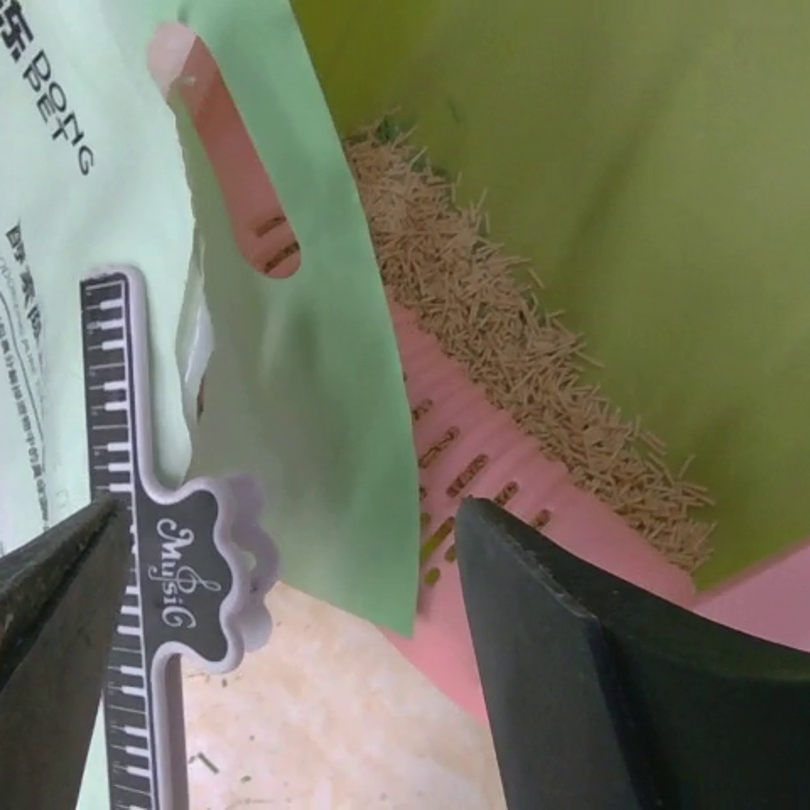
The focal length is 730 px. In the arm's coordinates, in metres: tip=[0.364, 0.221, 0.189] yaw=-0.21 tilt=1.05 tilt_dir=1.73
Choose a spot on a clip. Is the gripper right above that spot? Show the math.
Clip: pixel (174, 574)
Where the gripper would land: (422, 498)
Gap right in the image ≈ -0.037 m
Gap up in the image ≈ -0.016 m
Image right, in the arm's axes = (cos(yaw), sin(yaw)) = (cos(-0.21), sin(-0.21)) = (0.978, -0.208)
Image up, in the arm's axes = (-sin(yaw), cos(yaw)) = (0.208, 0.978)
Move = gap right × image right + gap up × image up = -0.037 × (0.978, -0.208) + (-0.016) × (0.208, 0.978) = (-0.040, -0.008) m
New position = tip + move = (0.364, 0.221) + (-0.040, -0.008) = (0.324, 0.213) m
Length of the move = √((-0.040)² + (-0.008)²) = 0.041 m
Lined up (within 0.02 m)? 0.041 ≥ 0.02, so no
